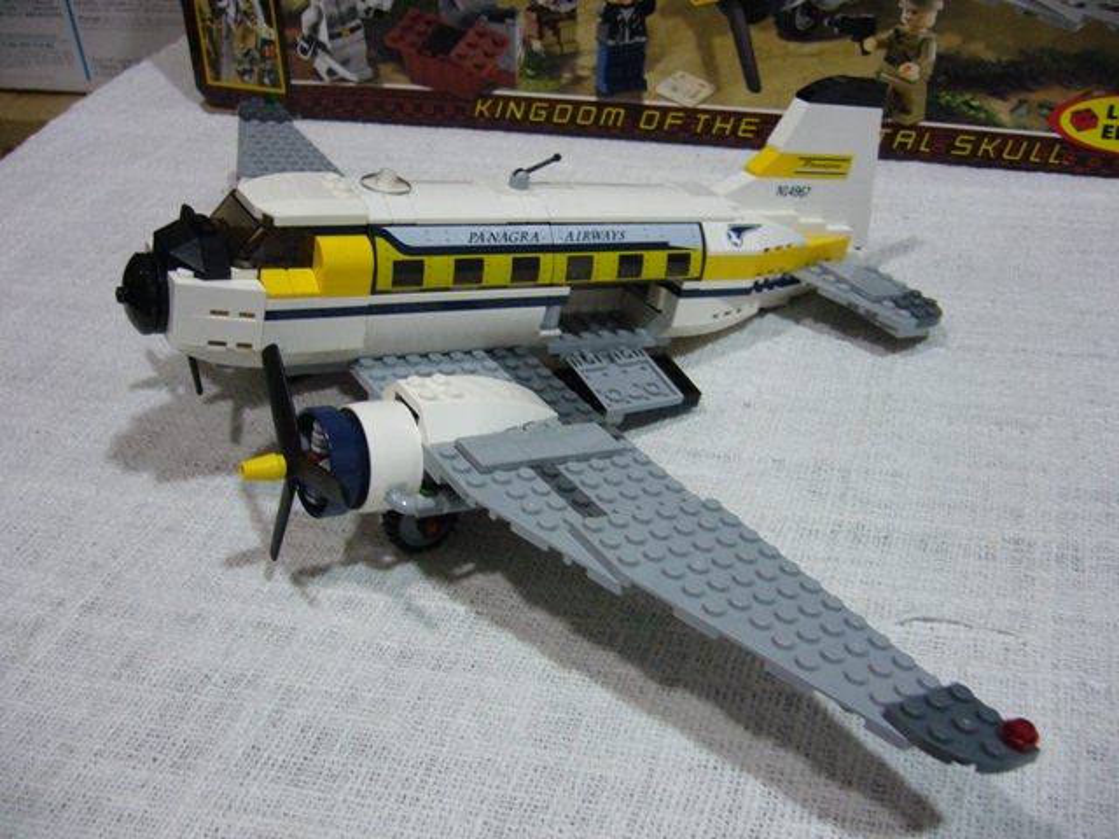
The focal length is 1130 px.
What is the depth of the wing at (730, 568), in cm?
29.7
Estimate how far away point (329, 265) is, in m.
0.325
